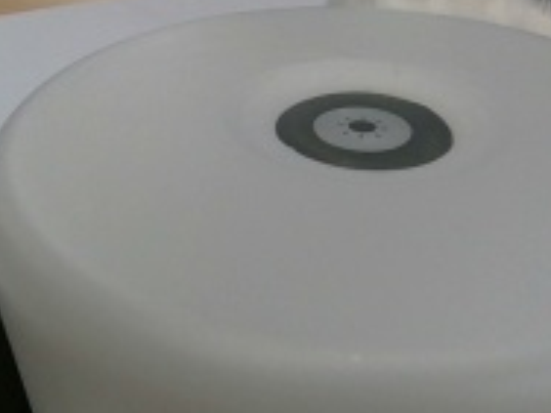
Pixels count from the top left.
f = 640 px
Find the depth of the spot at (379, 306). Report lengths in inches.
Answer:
2.0 in
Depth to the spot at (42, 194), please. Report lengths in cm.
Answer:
6.1 cm
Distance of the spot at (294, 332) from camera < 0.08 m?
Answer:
Yes
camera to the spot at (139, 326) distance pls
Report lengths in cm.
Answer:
5.1 cm
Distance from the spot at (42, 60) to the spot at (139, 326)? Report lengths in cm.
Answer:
33.1 cm
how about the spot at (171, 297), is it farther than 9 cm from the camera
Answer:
No
